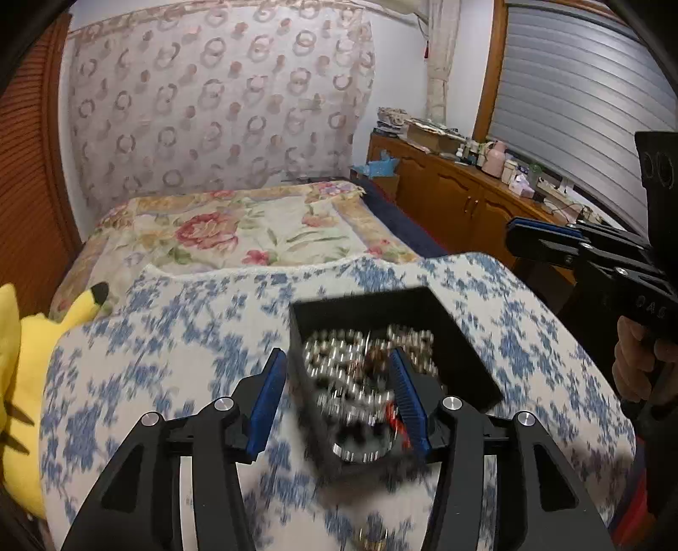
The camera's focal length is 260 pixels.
Question: I wonder if the surface at (548,344) is further away from the camera than the soft bed at (212,237).
Answer: No

Question: In this picture, how far from the camera is the surface at (144,282)? Give it in cm.
Answer: 53.4

Question: How far into the scene is the surface at (329,138), counting from the camera? Give it in cm.
Answer: 180.8

Question: is the surface at (341,79) behind the surface at (188,109) depth-wise
Answer: Yes

Question: From this vantage point, how far off is the surface at (436,74)? Give it in cm.
Answer: 142.9

Question: Compute the norm of the vector from the soft bed at (212,237) to the surface at (436,74). Give it in cm.
Answer: 202.0

